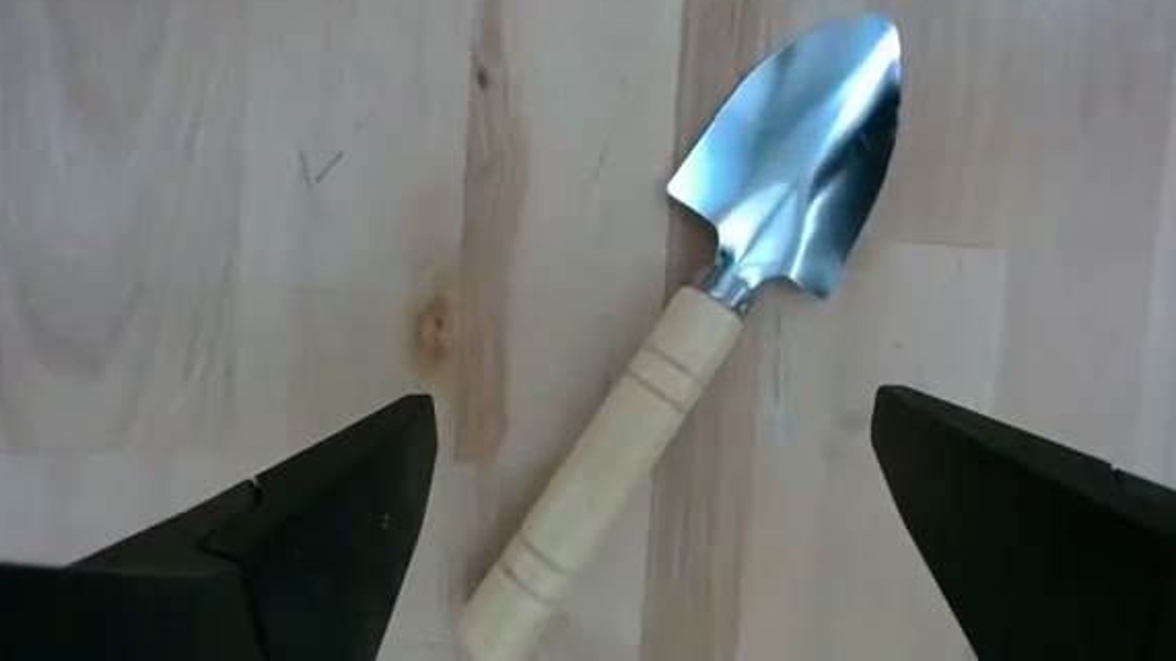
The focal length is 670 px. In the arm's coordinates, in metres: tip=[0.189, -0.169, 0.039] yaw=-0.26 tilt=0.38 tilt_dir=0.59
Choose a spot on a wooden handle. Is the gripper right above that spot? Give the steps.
Wooden handle: at (616, 451)
Going straight down, the gripper lands at: (586, 370)
Gap right in the picture ≈ 0.003 m
Gap up in the picture ≈ -0.016 m
Picture right, in the arm's axes = (cos(yaw), sin(yaw)) = (cos(-0.26), sin(-0.26)) = (0.966, -0.257)
Picture up, in the arm's axes = (-sin(yaw), cos(yaw)) = (0.257, 0.966)
Move = gap right × picture right + gap up × picture up = 0.003 × (0.966, -0.257) + (-0.016) × (0.257, 0.966) = (-0.001, -0.016) m
Target = tip + move = (0.189, -0.169) + (-0.001, -0.016) = (0.188, -0.185) m
Distance to move = √((-0.001)² + (-0.016)²) = 0.016 m
Lined up (within 0.02 m)? 0.016 < 0.02, so yes
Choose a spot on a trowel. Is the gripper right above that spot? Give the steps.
Trowel: at (781, 169)
Going straight down, the gripper lands at: (586, 370)
Gap right in the picture ≈ 0.044 m
Gap up in the picture ≈ 0.045 m
Picture right, in the arm's axes = (cos(yaw), sin(yaw)) = (cos(-0.26), sin(-0.26)) = (0.966, -0.257)
Picture up, in the arm's axes = (-sin(yaw), cos(yaw)) = (0.257, 0.966)
Move = gap right × picture right + gap up × picture up = 0.044 × (0.966, -0.257) + 0.045 × (0.257, 0.966) = (0.054, 0.032) m
Target = tip + move = (0.189, -0.169) + (0.054, 0.032) = (0.243, -0.137) m
Distance to move = √(0.054² + 0.032²) = 0.063 m
Lined up (within 0.02 m)? 0.063 ≥ 0.02, so no
